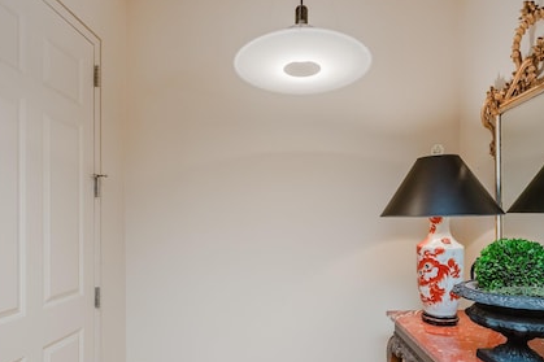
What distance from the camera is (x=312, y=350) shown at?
82.7 inches

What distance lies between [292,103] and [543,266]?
1660mm

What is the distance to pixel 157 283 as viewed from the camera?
2.22m

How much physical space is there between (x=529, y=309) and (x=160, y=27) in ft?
8.21

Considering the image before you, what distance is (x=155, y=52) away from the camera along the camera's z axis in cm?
241

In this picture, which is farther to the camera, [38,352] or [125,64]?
[125,64]

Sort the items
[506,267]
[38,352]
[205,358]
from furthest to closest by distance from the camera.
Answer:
[205,358]
[38,352]
[506,267]

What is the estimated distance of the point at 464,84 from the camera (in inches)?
86.5

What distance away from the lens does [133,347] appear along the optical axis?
7.15 ft

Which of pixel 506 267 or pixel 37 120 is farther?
pixel 37 120

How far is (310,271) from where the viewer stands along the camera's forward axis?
2.17 m

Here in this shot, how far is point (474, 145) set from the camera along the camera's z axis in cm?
204

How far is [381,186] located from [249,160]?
0.87m

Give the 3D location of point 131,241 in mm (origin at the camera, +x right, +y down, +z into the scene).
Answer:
(-904, 409, 2262)

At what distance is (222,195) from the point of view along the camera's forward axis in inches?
88.9

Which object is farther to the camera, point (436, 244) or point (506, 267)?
point (436, 244)

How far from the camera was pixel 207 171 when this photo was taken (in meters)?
2.28

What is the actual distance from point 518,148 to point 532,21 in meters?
0.54

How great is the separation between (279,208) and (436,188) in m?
1.02

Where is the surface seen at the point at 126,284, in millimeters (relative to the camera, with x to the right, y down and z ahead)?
(-937, 684, 2228)

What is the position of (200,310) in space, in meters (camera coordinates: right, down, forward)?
(-0.46, 0.85, 2.18)

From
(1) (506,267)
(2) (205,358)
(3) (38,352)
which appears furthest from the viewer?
(2) (205,358)

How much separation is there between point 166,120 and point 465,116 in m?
1.91
